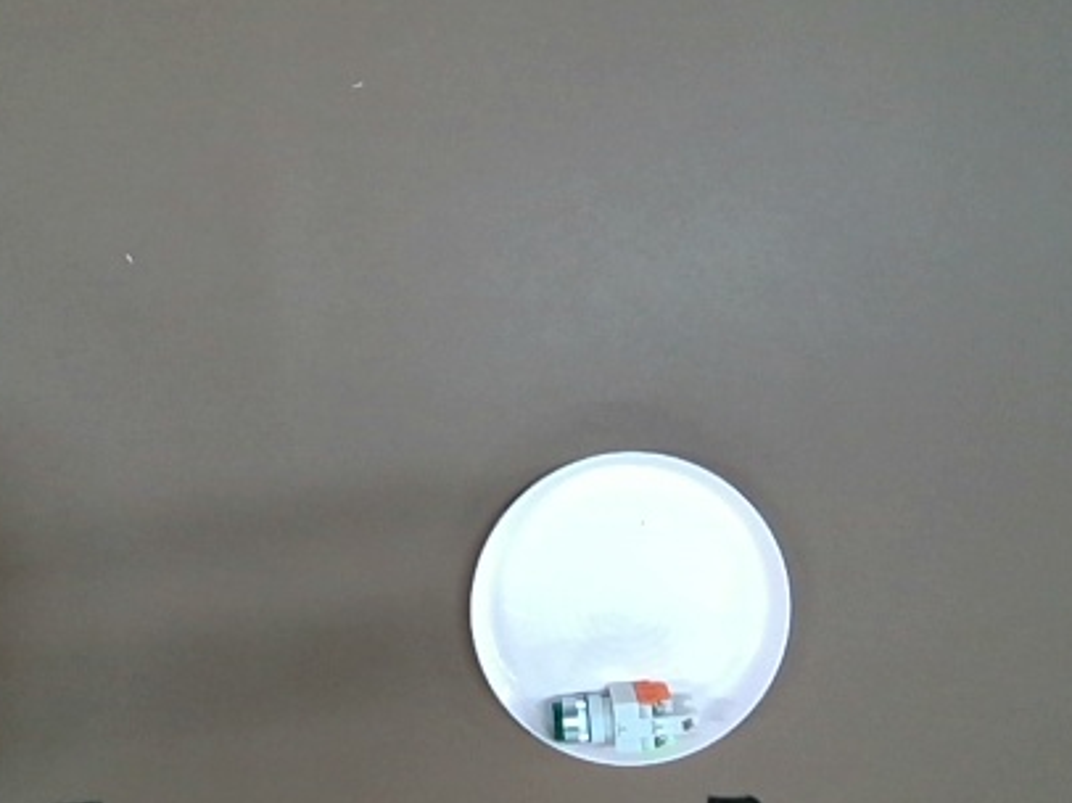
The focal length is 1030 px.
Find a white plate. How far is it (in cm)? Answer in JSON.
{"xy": [629, 569], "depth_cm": 60.3}
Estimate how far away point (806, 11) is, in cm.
57.9
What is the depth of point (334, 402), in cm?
60.2
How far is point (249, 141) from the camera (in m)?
0.59
